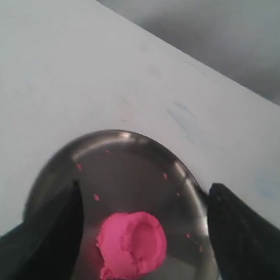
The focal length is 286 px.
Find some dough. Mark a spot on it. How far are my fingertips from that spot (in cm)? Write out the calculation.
Where the fingertips would meet: pixel (146, 203), depth ≈ 12.0 cm
Dough: pixel (132, 244), depth ≈ 29.9 cm
Ahead = object depth - fingertip depth = 29.9 - 12.0 = 17.9 cm
Right of the fingertips ≈ -1.2 cm
Down from the fingertips ≈ 8.9 cm
Total distance = √(ahead² + right² + down²) = √(17.9² + (-1.2)² + 8.9²) = 20.0 cm
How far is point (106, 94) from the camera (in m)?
0.453
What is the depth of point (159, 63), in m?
0.589
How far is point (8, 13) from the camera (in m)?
0.425
